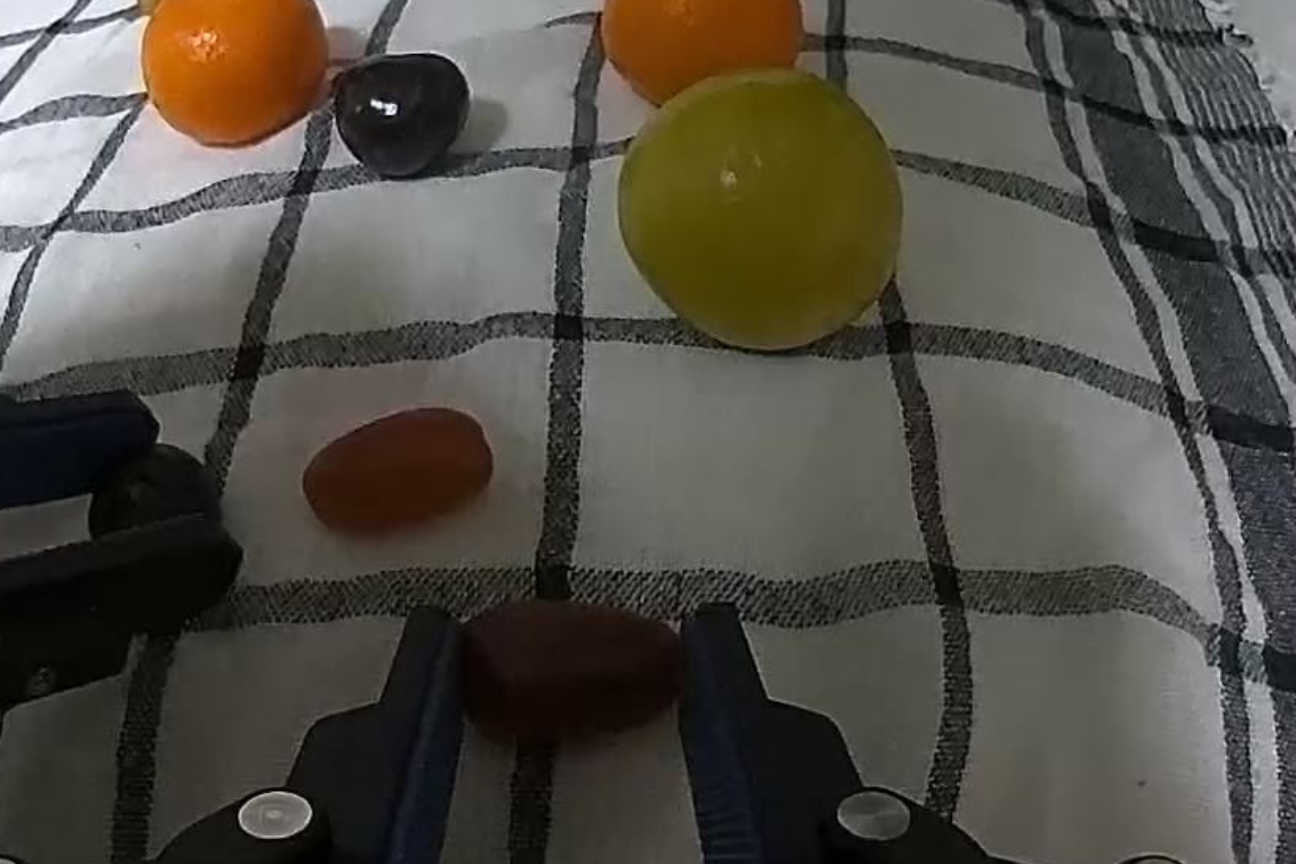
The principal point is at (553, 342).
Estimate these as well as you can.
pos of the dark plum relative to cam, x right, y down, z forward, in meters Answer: [-0.035, -0.054, 0.196]
